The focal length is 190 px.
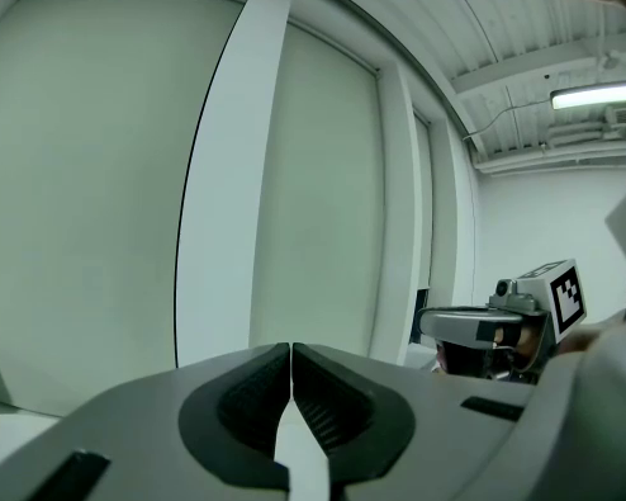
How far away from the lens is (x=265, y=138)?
530 millimetres

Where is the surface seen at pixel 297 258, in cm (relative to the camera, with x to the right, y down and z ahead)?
(-6.7, 3.3, 81.0)

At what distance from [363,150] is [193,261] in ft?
3.45

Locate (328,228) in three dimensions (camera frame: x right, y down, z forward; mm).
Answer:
(76, -102, 903)

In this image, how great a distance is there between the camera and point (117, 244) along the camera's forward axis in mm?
424

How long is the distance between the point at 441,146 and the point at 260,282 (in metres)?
2.09

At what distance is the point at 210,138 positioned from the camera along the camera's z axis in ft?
1.43

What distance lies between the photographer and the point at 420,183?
1051 mm

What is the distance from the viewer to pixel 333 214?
3.013 ft

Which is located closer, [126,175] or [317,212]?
[126,175]

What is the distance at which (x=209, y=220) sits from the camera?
1.480 feet

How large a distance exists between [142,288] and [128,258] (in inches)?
4.32

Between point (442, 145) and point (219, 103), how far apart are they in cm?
204.8

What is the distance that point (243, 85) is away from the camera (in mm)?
473

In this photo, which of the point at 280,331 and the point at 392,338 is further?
the point at 392,338

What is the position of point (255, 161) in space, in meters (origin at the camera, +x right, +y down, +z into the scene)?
(-0.166, -0.263, 0.515)

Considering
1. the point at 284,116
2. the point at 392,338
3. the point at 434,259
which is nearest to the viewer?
the point at 284,116

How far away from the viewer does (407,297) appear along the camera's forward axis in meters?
1.02

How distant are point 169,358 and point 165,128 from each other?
0.82 metres

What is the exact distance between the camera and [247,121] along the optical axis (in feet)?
1.61

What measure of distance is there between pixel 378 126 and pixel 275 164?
0.86 metres

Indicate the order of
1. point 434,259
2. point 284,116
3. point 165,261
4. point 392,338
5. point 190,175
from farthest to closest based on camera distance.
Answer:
point 434,259, point 392,338, point 284,116, point 165,261, point 190,175

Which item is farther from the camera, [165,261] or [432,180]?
[432,180]
